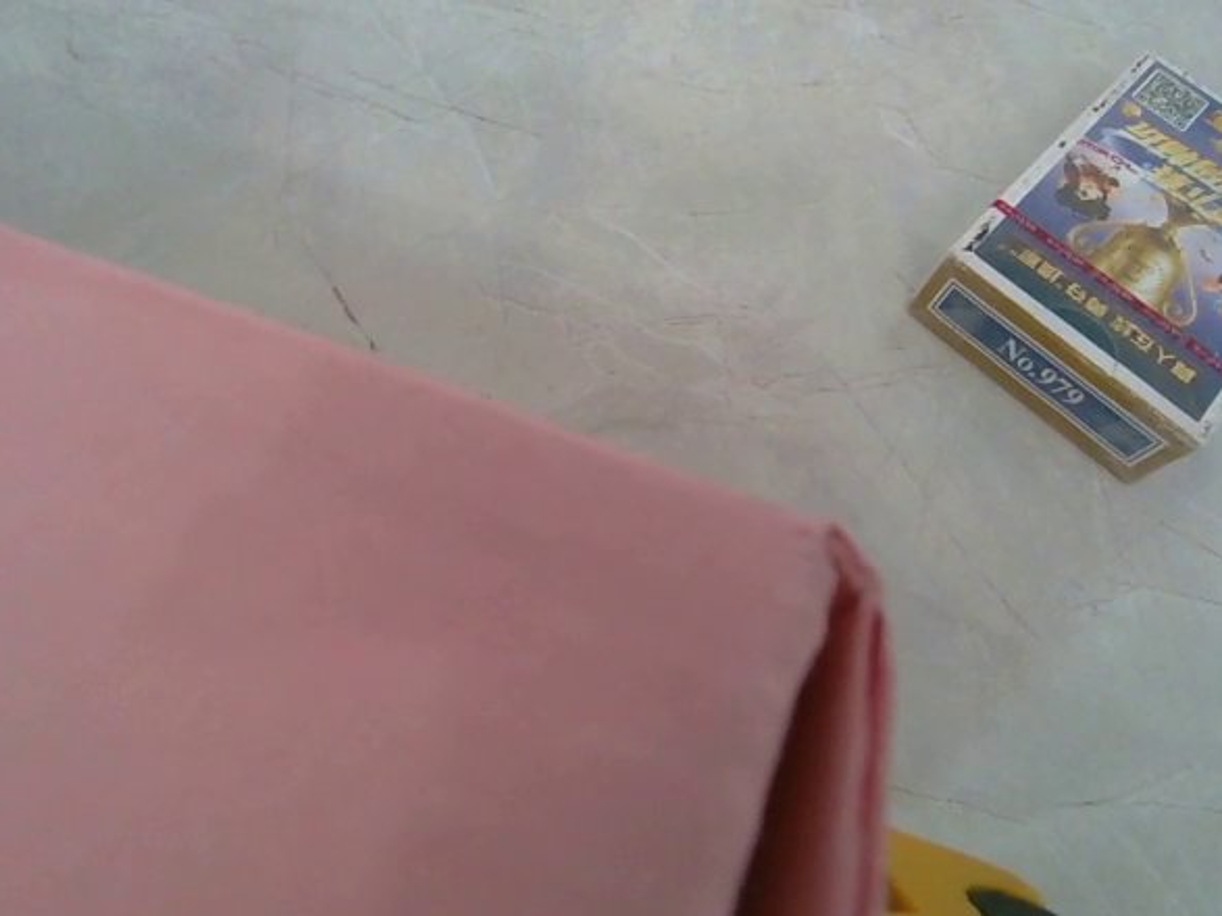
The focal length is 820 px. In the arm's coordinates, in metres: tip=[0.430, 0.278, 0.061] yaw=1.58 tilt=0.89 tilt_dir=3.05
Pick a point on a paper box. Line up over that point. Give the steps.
Paper box: pixel (1104, 292)
Going straight down, the gripper lands at: (568, 828)
Gap right in the image ≈ 0.105 m
Gap up in the image ≈ 0.097 m
Image right, in the arm's axes = (cos(yaw), sin(yaw)) = (cos(1.58), sin(1.58)) = (-0.009, 1.000)
Image up, in the arm's axes = (-sin(yaw), cos(yaw)) = (-1.000, -0.009)
Move = gap right · image right + gap up · image up = 0.105 · (-0.009, 1.000) + 0.097 · (-1.000, -0.009) = (-0.098, 0.104) m
New position = tip + move = (0.430, 0.278) + (-0.098, 0.104) = (0.332, 0.382) m
Distance to move = √((-0.098)² + 0.104²) = 0.143 m
Already lined up (within 0.02 m)? 0.143 ≥ 0.02, so no
